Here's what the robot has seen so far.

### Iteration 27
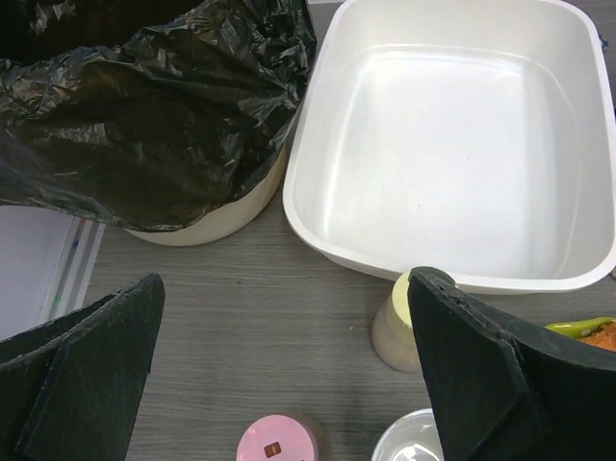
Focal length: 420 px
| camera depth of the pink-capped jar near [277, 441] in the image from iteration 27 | 25cm |

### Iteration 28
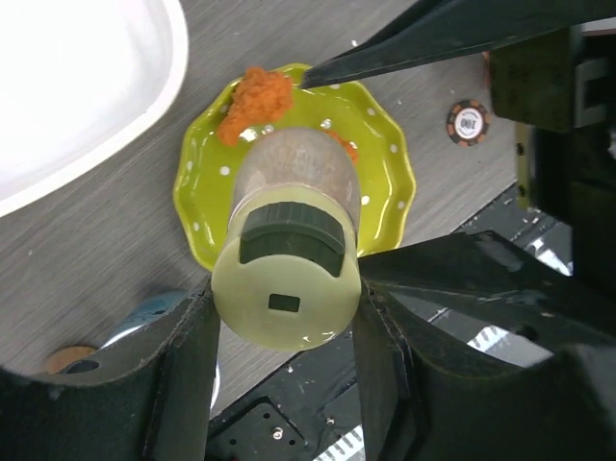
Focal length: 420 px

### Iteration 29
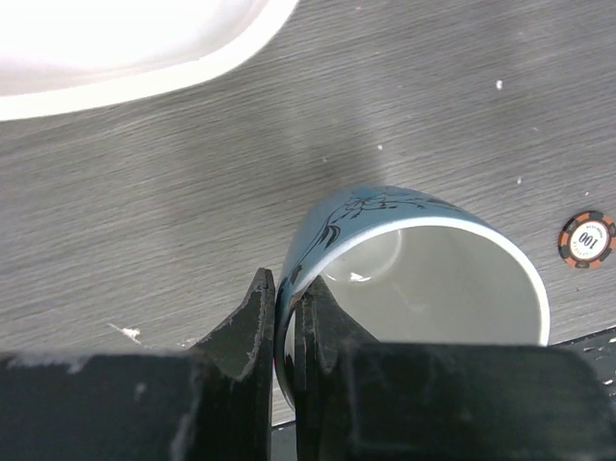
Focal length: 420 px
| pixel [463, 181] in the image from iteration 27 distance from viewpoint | 44cm |

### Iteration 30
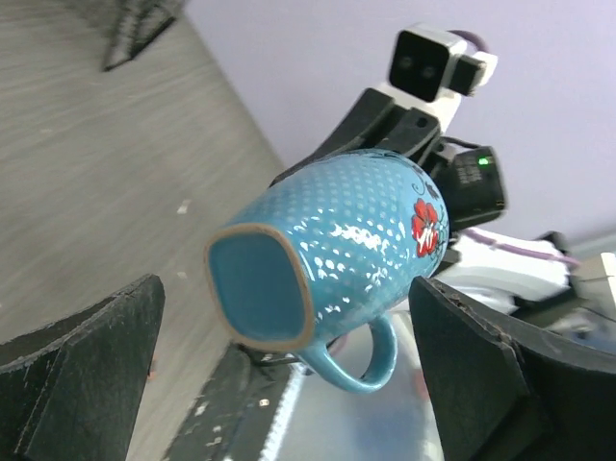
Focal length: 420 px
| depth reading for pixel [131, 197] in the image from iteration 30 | 44cm |
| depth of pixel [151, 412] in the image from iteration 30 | 37cm |
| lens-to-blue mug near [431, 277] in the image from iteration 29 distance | 19cm |
